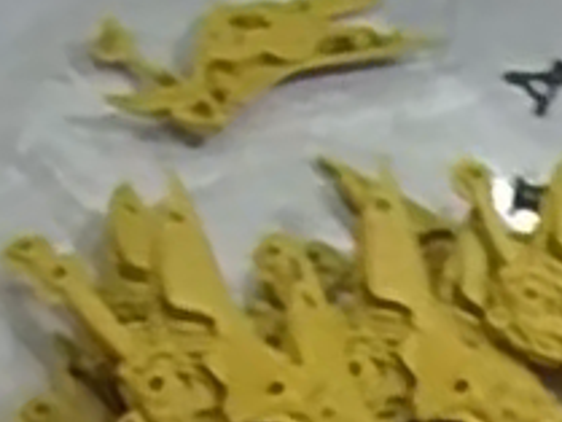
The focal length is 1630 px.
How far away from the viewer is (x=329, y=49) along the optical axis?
0.531m

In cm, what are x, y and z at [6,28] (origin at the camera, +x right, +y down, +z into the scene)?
(-9.0, -6.1, 55.8)

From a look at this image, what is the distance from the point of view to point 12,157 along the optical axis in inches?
20.44

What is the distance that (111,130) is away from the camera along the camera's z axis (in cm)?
52.3

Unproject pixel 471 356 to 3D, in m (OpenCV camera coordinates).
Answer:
(0.052, 0.040, 0.447)

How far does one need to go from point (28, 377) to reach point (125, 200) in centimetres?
5.9

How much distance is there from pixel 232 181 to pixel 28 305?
0.239ft

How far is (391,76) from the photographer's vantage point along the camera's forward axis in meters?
0.533

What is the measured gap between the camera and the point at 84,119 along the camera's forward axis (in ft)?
1.722

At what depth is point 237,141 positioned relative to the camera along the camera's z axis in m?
0.517

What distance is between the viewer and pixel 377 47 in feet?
1.753

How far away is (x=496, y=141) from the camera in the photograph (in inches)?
20.67

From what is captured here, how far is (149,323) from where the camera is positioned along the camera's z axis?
42.9 cm

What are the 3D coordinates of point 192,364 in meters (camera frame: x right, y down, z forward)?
(-0.022, 0.038, 0.422)
